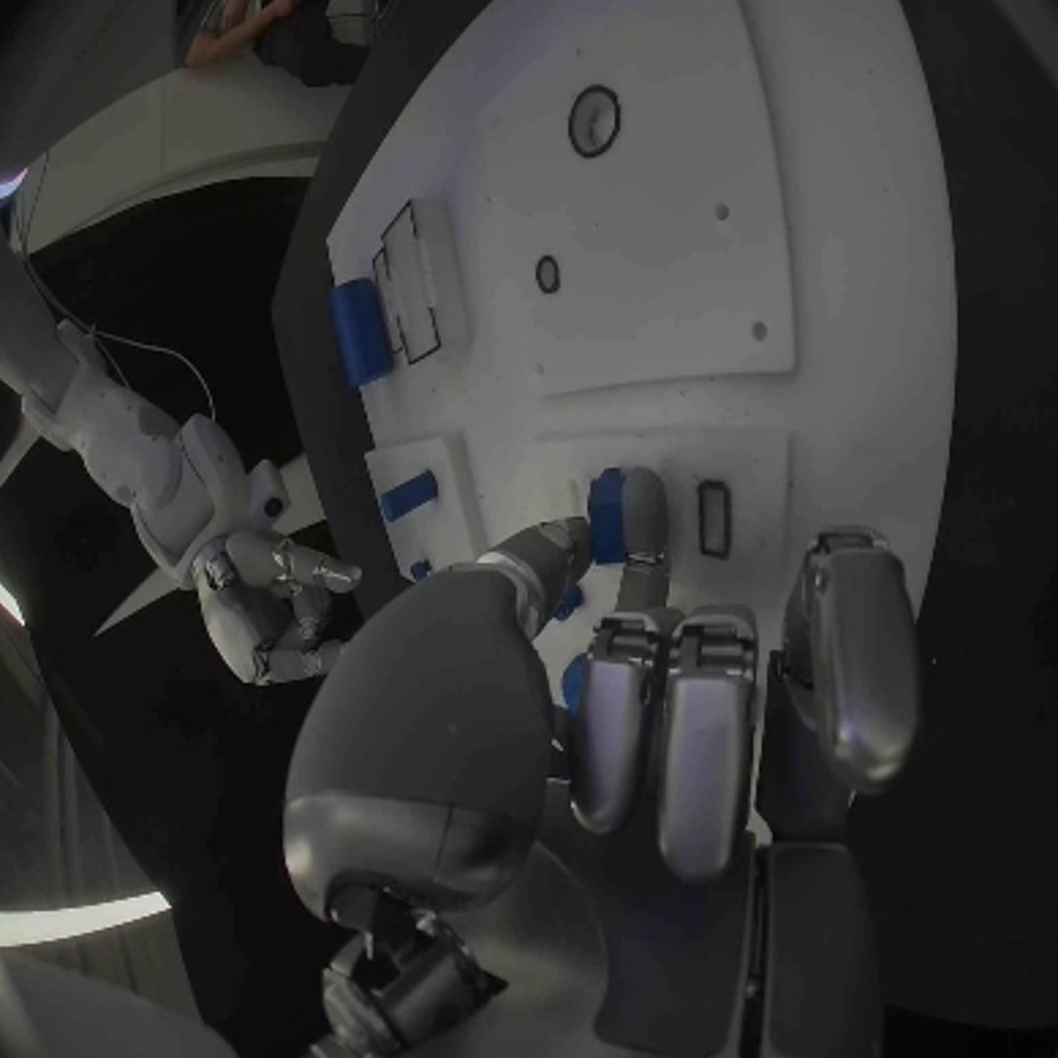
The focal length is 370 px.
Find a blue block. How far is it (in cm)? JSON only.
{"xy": [357, 319], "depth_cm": 20.9}
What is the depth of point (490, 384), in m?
0.184
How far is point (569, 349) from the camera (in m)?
0.135
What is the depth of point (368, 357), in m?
0.221
